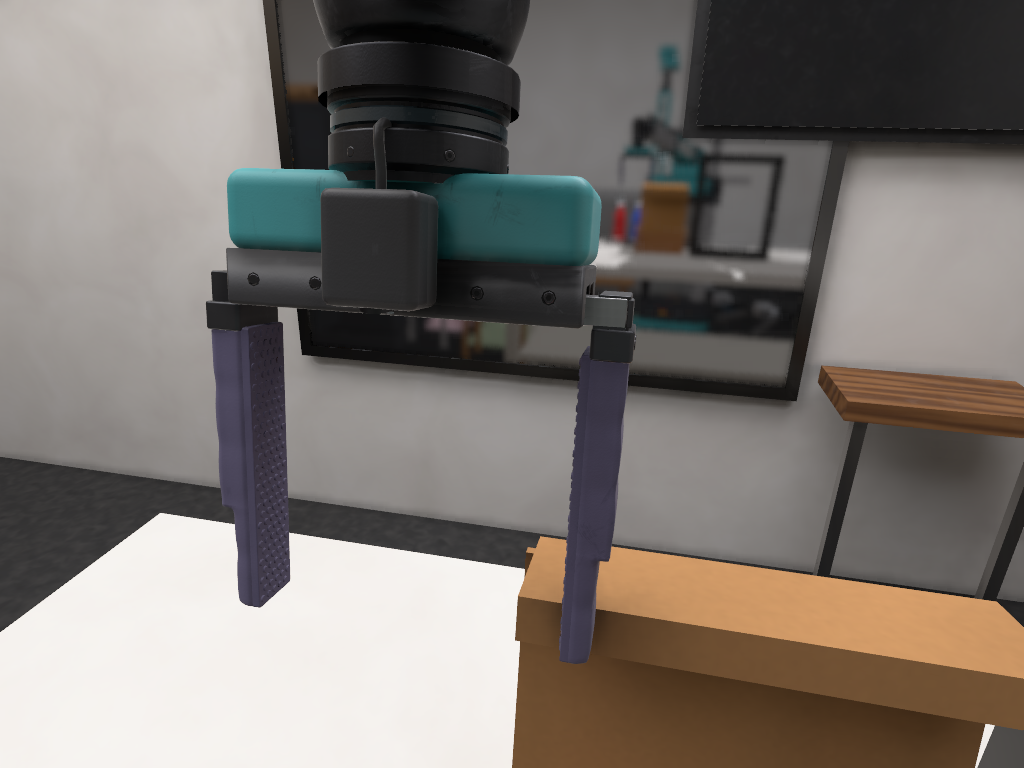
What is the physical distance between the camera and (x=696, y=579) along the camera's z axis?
28.5cm

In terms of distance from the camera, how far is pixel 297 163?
1804mm

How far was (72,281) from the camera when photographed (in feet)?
7.109

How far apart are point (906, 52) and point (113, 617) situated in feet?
5.936

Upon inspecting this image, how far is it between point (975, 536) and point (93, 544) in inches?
107.66

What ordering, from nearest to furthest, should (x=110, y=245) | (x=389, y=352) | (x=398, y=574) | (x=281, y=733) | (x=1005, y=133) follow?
(x=281, y=733), (x=398, y=574), (x=1005, y=133), (x=389, y=352), (x=110, y=245)

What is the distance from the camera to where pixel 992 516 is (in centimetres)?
177.8

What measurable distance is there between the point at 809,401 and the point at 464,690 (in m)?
1.484

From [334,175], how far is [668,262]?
157.3 centimetres

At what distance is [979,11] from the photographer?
52.51 inches

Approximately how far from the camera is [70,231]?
6.875ft

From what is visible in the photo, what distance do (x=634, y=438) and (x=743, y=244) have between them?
2.153 ft

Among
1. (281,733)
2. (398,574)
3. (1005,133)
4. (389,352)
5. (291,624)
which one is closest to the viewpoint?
(281,733)

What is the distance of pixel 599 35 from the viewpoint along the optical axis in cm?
152.5

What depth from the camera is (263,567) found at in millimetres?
263

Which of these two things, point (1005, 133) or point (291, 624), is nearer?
point (291, 624)

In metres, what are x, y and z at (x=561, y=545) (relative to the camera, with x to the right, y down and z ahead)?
(0.025, 0.081, 0.311)

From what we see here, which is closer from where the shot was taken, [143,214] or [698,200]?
[698,200]

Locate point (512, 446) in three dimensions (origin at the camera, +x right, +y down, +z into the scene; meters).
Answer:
(0.002, 0.205, 2.029)

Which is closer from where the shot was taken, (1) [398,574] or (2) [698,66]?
(1) [398,574]

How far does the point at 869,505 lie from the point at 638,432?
71.0 cm

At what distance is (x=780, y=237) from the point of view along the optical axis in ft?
5.251

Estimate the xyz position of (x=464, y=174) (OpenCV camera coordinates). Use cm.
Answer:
(-1.5, -6.8, 20.1)
